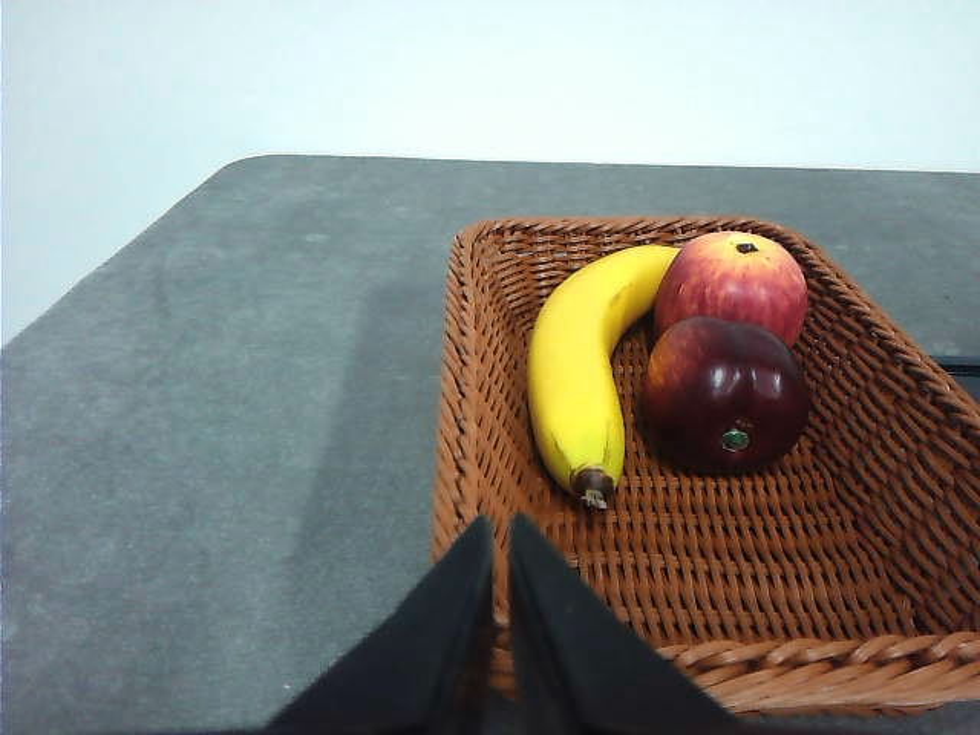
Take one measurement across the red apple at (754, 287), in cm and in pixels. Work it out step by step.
Physical size ≈ 6.6 cm
Edges: (663, 279), (806, 292)
Size in pixels = √((806 − 663)² + (292 − 279)²) = 144 px
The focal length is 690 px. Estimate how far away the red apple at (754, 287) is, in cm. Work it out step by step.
Depth = focal length × physical size / size in pixels = 690 × 6.6 / 144 = 31.6 cm
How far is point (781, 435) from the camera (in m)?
0.28
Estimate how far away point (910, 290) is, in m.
0.48
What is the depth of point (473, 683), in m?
0.10
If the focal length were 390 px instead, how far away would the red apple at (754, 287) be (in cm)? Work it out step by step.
Depth = focal length × physical size / size in pixels = 390 × 6.6 / 144 = 17.9 cm
